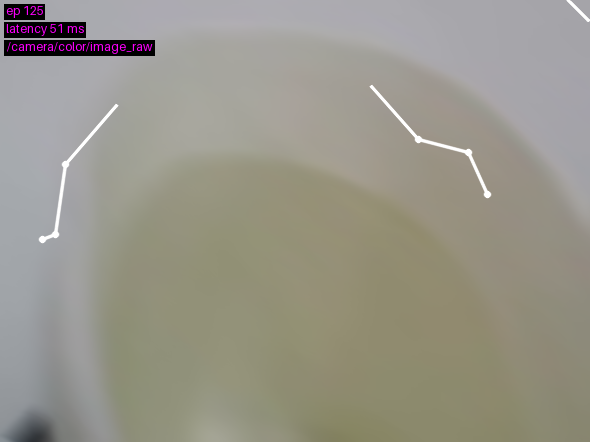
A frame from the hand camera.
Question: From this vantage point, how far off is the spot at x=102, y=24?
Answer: Approximately 309 mm

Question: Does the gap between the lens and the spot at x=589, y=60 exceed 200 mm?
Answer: Yes

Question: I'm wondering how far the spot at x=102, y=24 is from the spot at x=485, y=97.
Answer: Approximately 142 mm

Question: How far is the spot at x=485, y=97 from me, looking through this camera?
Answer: Approximately 297 mm

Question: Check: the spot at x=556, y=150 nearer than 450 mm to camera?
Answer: Yes

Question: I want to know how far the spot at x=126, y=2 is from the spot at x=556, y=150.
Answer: Approximately 168 mm

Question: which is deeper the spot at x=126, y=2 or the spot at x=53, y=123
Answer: The spot at x=126, y=2

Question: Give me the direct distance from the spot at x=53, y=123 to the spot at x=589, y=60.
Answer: Approximately 201 mm

